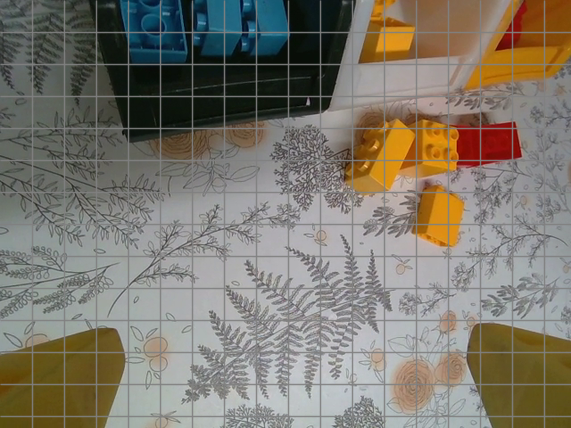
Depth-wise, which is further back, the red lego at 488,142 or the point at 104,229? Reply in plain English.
The red lego at 488,142 is farther.
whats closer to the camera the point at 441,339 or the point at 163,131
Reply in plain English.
Should be the point at 163,131.
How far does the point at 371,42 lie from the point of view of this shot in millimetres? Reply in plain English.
Roughly 248 mm.
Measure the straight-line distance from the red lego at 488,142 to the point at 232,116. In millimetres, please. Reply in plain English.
I get 217 mm.
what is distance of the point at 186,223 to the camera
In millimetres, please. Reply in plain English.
It's 211 mm away.
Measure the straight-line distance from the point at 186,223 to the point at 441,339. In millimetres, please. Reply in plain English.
I get 221 mm.
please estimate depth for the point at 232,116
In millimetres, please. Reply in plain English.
192 mm.
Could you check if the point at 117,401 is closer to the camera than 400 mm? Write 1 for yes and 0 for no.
1
